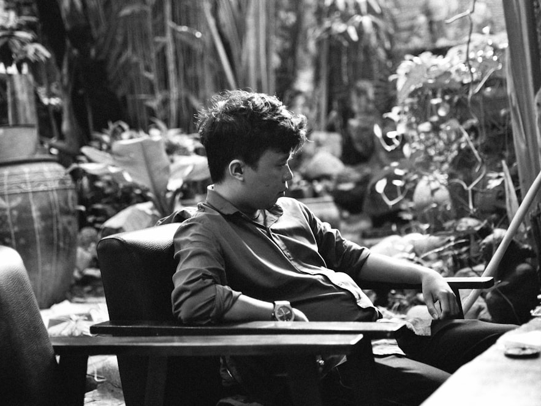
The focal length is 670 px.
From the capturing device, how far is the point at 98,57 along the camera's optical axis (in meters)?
7.24

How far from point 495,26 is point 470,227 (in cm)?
438

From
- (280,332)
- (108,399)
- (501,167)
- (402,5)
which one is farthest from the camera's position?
(402,5)

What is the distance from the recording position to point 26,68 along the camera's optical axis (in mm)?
5792

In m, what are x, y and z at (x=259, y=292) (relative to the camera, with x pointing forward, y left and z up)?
(1.84, 0.03, -0.25)

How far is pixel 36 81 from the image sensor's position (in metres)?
7.04

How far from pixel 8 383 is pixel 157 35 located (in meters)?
6.10

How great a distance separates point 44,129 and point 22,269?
6.04m

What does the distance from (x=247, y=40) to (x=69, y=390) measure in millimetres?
5827

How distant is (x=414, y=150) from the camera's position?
173 inches

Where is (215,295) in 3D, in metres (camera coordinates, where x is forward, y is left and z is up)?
(1.63, 0.13, -0.23)

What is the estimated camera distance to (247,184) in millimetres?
1847

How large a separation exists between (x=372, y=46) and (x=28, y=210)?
5163mm

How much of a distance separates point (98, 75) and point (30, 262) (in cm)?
332

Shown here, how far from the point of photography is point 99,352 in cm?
156

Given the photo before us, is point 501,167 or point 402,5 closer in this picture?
point 501,167

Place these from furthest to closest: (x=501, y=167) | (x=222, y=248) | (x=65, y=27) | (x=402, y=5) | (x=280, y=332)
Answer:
(x=402, y=5), (x=65, y=27), (x=501, y=167), (x=222, y=248), (x=280, y=332)

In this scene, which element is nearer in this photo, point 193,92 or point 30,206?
point 30,206

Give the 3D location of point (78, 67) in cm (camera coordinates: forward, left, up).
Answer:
(737, 212, 149)

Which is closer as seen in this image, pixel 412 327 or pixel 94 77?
pixel 412 327

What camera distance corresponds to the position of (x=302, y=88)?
868 cm

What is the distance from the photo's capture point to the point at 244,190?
6.09 feet

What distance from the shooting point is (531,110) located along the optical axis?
2.96m
